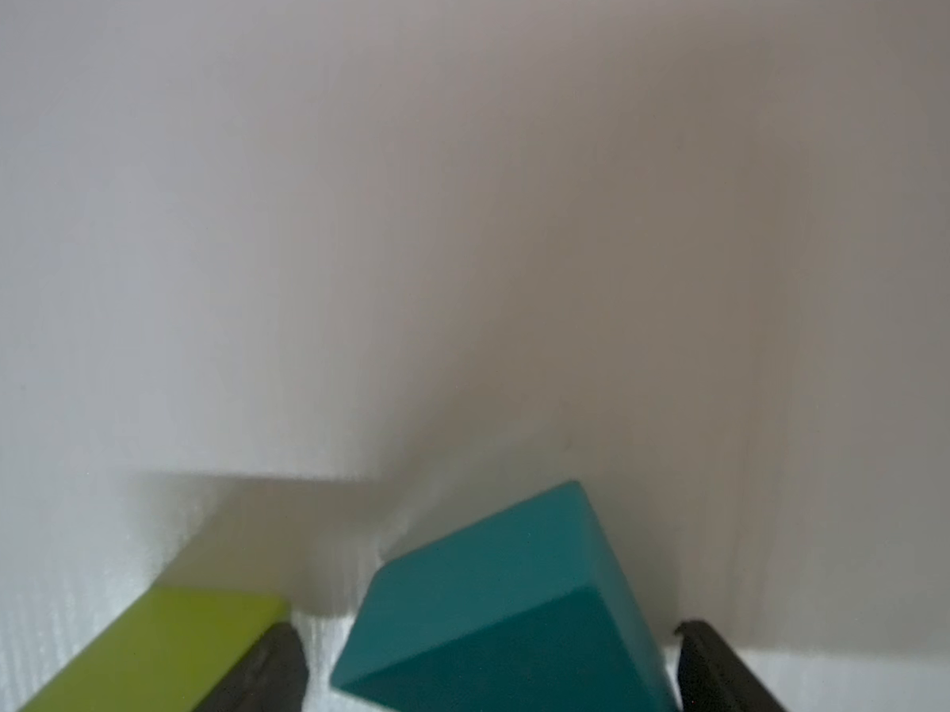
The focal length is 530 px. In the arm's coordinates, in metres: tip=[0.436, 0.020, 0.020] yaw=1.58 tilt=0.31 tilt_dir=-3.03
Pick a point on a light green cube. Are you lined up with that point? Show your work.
Light green cube: at (138, 679)
Where the gripper would land: (485, 657)
Offset right in the image ≈ -0.056 m
Offset up in the image ≈ 0.003 m
Image right, in the arm's axes = (cos(yaw), sin(yaw)) = (cos(1.58), sin(1.58)) = (-0.009, 1.000)
Image up, in the arm's axes = (-sin(yaw), cos(yaw)) = (-1.000, -0.009)
Move = offset right * image right + offset up * image up = -0.056 * (-0.009, 1.000) + 0.003 * (-1.000, -0.009) = (-0.002, -0.056) m
Target = tip + move = (0.436, 0.020) + (-0.002, -0.056) = (0.434, -0.036) m
Length of the move = sqrt((-0.002)^2 + (-0.056)^2) = 0.056 m
Lined up (within 0.02 m)? 0.056 >= 0.02, so no
